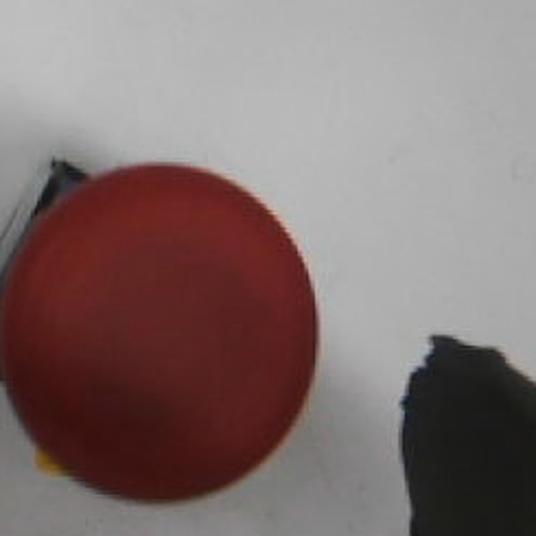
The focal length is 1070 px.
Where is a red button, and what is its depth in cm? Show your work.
Position in the image: (156, 307)
Endpoints: (157, 165), (157, 499)
Apparent size = 499 - 165 = 334 px
Real size ≈ 3.9 cm
Distance from the camera = focal length * real size / apparent size = 1070 * 3.9 / 334 = 12.5 cm
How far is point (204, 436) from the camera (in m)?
0.125
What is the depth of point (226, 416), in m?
0.126
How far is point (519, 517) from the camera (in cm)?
9.6
